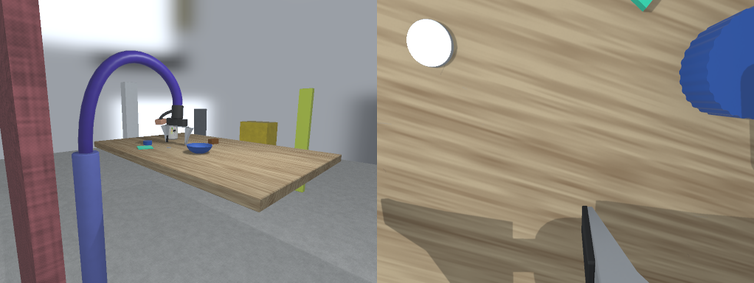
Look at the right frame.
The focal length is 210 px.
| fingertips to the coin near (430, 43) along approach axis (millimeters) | 8 |
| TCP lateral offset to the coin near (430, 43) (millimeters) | 16 to the left |
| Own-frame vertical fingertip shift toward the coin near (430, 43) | up |
